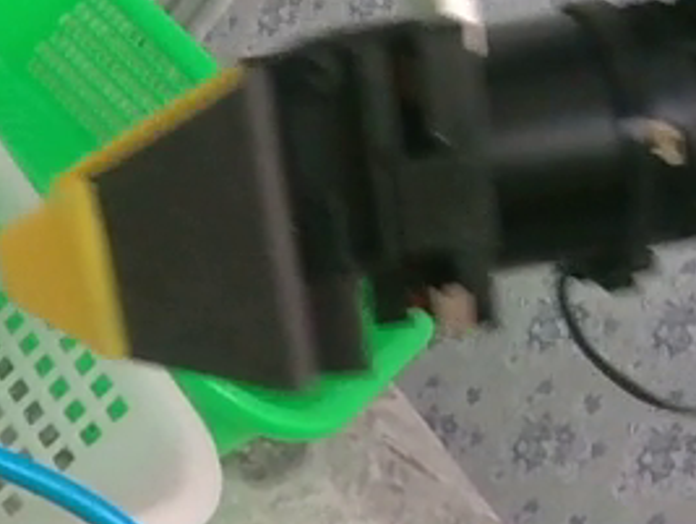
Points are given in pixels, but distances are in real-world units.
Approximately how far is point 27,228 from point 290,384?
5.9 cm

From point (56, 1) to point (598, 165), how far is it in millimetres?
515

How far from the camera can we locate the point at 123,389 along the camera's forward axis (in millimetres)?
349

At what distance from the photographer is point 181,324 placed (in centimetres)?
18.7

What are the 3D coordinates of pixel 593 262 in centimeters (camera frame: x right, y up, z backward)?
(5.1, 0.0, -22.6)

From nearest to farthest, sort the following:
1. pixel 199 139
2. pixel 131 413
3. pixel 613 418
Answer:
1. pixel 199 139
2. pixel 131 413
3. pixel 613 418

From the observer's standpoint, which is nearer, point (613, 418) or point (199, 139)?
point (199, 139)

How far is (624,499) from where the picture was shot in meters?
0.736

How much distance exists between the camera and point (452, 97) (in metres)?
0.187

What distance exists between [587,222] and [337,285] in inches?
2.35

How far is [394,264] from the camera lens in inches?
7.66

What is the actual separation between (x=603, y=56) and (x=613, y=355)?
0.554 metres

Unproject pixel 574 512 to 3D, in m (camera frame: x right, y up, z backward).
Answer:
(0.158, -0.178, -0.751)

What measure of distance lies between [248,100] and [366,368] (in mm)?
55

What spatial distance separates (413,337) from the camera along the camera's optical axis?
0.559 meters

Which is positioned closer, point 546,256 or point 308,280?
point 308,280

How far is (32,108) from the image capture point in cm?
64.3

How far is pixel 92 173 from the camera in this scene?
180mm

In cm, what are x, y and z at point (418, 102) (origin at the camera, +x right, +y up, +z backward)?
(1.2, 2.8, -18.8)

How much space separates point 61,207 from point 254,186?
36 millimetres

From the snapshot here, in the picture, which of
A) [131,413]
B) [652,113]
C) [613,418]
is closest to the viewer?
[652,113]

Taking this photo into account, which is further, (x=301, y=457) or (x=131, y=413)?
(x=301, y=457)

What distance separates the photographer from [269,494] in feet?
1.764
